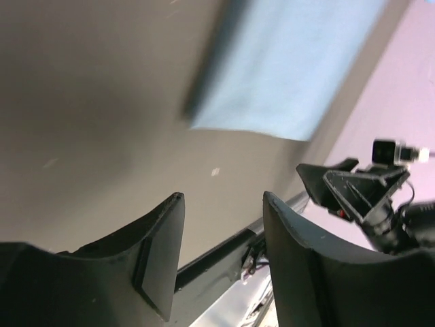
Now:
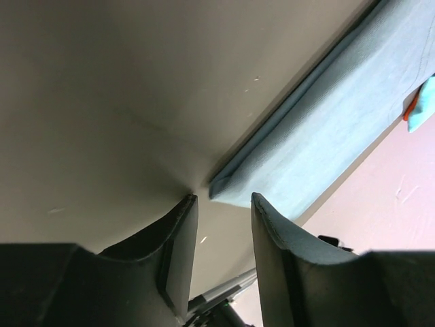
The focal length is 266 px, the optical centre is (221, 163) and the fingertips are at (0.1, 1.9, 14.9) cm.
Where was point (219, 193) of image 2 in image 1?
[197, 118]
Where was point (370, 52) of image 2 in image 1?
out of view
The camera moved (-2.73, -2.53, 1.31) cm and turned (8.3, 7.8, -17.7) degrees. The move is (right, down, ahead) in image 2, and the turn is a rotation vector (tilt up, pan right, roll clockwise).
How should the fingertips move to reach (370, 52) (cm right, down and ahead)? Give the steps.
In image 1: out of view, so can't triangulate
Estimated depth ≈ 14.3 cm
Right of the camera = (x - centre x) × depth / focal length = (370 - 221) × 14.3 / 266 = 8.0 cm
Down from the camera = (y - centre y) × depth / focal length = (52 - 163) × 14.3 / 266 = -6.0 cm
From the fingertips = (right, down, depth) - fingertips = (8.0, -6.0, 14.3) - (0.1, 1.9, 14.9) = (7.9, -7.9, -0.6) cm
Would closing now pinch that exact spot? no
